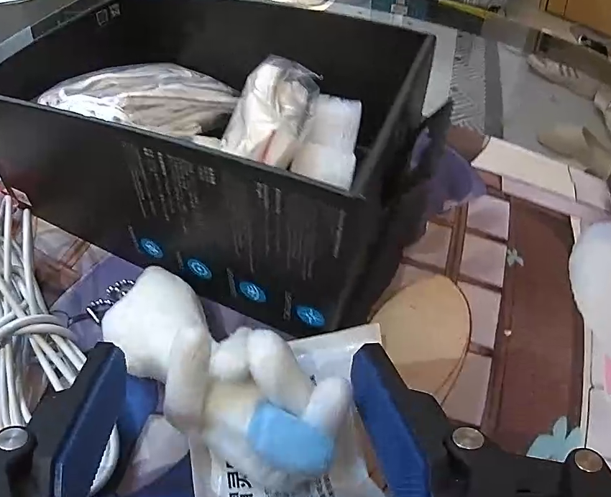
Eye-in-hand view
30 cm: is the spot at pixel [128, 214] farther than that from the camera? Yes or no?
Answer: No.
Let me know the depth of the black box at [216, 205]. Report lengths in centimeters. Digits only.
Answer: 12.3
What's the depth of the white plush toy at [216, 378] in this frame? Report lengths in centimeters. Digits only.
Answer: 11.3
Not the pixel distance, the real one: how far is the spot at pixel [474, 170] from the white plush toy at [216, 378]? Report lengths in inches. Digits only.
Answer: 7.1
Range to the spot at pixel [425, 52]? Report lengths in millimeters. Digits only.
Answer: 161
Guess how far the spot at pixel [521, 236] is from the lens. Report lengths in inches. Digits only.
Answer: 7.8
